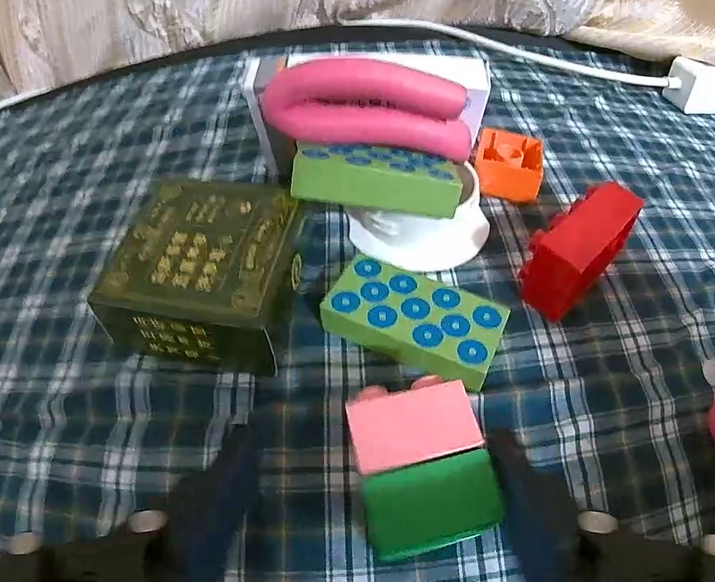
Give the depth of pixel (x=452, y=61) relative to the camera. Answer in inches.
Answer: 6.7
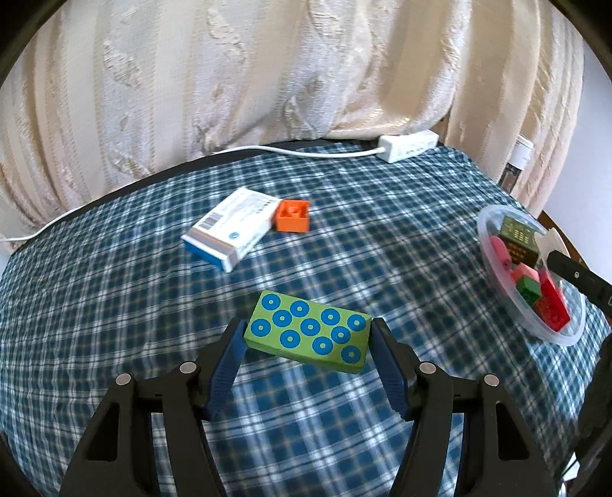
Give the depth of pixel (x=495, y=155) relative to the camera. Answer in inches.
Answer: 16.9
